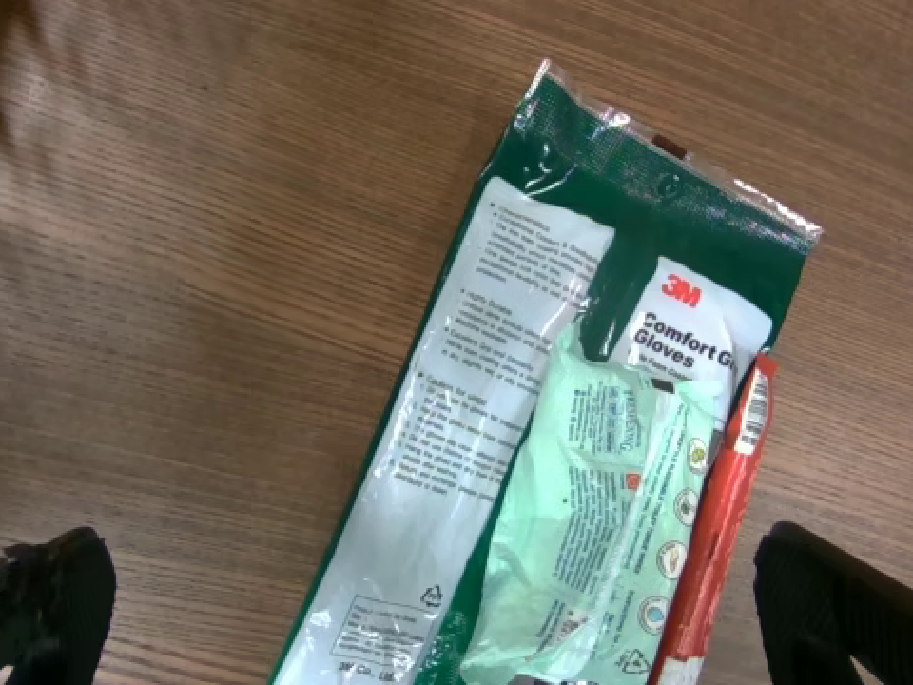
> hmm, the pale green wipes packet... left of my hand or right?
Right
> Estimate how far from the lens the pale green wipes packet is. Measure in inches. Round it. Spell it out.
Eight inches
